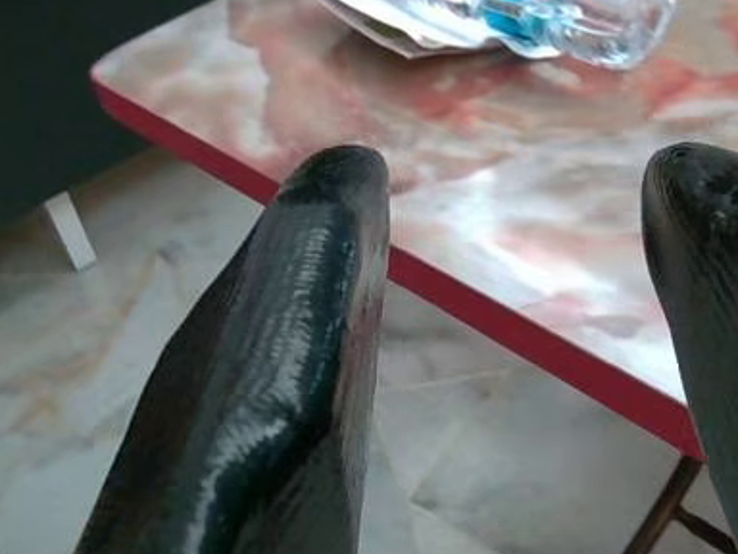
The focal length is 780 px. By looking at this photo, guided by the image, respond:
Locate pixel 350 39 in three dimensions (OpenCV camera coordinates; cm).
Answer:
(-0.9, -10.9, 34.6)

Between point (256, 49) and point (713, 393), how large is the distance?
30.5cm

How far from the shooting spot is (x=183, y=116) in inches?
12.35

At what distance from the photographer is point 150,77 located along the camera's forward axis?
1.110ft

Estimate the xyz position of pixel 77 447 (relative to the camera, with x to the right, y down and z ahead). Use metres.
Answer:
(-0.384, 0.220, 1.064)

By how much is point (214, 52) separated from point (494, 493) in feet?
2.495

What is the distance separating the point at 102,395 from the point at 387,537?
0.452 meters

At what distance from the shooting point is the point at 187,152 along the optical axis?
1.037 feet

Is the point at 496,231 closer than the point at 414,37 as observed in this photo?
Yes

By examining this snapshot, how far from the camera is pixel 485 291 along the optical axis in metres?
0.228

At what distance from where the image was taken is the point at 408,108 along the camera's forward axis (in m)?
0.301

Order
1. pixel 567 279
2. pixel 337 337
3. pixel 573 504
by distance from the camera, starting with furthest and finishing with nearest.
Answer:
pixel 573 504, pixel 567 279, pixel 337 337

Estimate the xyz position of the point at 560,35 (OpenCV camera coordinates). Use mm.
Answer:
(76, -96, 300)

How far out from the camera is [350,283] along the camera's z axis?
67mm

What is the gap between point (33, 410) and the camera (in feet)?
3.652

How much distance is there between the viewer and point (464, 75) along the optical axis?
1.033 ft

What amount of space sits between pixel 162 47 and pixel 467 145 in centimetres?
16.5

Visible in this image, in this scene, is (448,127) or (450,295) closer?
(450,295)

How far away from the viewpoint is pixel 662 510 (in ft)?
2.574

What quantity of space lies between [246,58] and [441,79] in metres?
0.090

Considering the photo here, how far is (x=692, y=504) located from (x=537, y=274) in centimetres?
72.6

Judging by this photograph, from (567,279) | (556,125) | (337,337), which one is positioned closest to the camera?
(337,337)
